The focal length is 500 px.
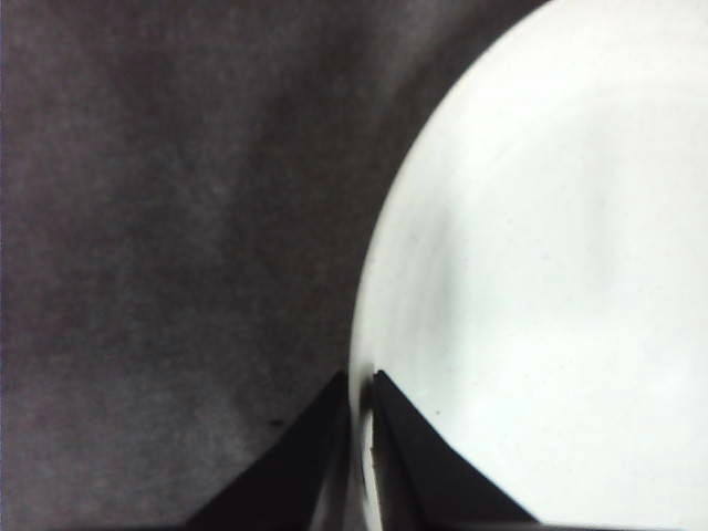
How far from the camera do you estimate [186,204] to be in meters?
0.129

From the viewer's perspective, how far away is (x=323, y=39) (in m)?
0.132

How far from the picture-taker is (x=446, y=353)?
0.136 metres

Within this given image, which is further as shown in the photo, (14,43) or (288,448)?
(14,43)

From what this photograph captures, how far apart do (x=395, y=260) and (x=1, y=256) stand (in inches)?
3.77

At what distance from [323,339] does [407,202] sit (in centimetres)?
4.4

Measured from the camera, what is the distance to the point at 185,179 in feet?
0.421

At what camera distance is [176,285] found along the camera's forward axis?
0.129 m

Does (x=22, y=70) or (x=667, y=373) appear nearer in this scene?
(x=22, y=70)

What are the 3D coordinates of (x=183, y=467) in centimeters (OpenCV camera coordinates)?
(-4.7, 5.3, 13.3)

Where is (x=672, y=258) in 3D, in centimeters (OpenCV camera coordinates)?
(9.1, -0.2, 14.8)

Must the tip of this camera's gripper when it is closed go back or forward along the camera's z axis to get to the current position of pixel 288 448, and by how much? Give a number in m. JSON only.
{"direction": "back", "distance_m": 0.037}

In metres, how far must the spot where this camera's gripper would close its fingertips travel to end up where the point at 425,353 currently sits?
0.020

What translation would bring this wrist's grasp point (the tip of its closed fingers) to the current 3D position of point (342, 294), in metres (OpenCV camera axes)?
(-0.006, -0.022, 0.014)

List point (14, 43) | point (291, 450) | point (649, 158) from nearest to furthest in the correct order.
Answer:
point (291, 450) → point (14, 43) → point (649, 158)

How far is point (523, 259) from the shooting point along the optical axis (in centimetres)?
14.0

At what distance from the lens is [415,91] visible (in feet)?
0.450

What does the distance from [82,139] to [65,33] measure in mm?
25

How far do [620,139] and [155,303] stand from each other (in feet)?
0.438

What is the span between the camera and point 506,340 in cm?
14.1

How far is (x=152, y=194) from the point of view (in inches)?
5.00

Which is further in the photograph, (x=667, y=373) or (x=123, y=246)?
(x=667, y=373)

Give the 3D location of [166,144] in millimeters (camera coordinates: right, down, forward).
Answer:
(-49, -31, 127)

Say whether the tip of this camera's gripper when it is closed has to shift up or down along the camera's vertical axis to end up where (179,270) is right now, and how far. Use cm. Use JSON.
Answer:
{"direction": "up", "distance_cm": 2.9}

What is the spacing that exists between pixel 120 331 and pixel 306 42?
0.088 meters

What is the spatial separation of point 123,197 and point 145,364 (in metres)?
0.043

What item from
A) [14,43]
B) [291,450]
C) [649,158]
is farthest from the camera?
[649,158]
